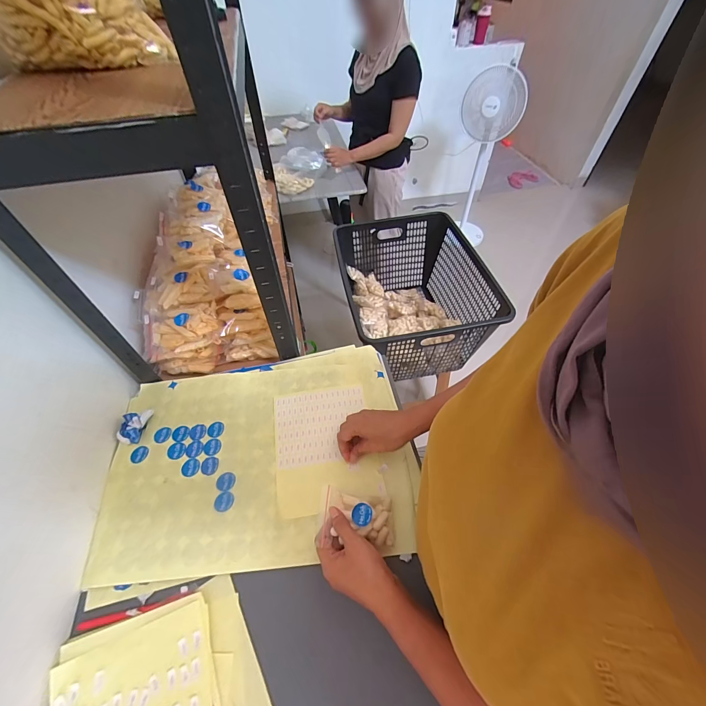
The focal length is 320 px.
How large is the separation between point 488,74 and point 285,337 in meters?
1.677

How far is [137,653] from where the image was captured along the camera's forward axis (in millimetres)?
368

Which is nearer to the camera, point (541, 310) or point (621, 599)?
point (621, 599)

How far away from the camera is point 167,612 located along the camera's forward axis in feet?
1.283

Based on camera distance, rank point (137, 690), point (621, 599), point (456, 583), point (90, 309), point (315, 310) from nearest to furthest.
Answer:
point (621, 599) < point (456, 583) < point (137, 690) < point (90, 309) < point (315, 310)

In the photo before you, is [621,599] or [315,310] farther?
[315,310]

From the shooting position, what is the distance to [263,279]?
1.591 feet

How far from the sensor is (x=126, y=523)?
451mm

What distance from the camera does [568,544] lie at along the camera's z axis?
0.186 m

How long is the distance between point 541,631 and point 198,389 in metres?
0.570

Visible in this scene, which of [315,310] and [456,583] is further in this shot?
[315,310]

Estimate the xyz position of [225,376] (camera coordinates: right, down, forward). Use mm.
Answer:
(-241, 44, 597)

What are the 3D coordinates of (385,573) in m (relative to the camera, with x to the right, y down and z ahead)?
(0.036, 0.246, 0.355)

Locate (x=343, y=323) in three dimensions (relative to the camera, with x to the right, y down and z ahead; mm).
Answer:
(-55, -172, 1865)

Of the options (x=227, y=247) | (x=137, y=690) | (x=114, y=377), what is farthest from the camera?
(x=227, y=247)

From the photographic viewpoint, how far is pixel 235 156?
351 millimetres

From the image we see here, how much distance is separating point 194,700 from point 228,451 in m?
0.279

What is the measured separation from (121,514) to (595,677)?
21.74 inches

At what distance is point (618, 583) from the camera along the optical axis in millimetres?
162

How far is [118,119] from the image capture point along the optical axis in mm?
303

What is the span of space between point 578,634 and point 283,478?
392 mm

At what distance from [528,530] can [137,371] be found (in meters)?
0.631

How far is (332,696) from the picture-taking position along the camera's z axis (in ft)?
1.197
